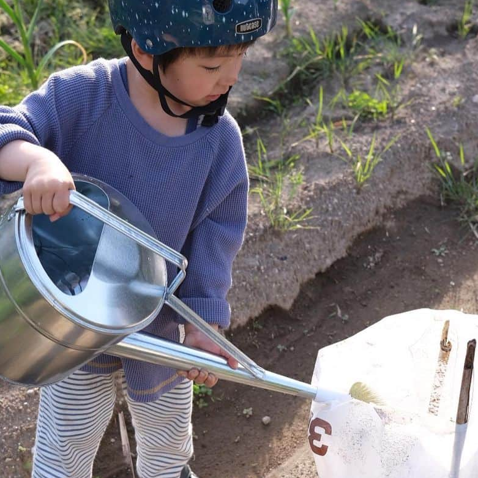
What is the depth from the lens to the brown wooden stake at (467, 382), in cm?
161.1
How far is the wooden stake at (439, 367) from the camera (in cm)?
180.3
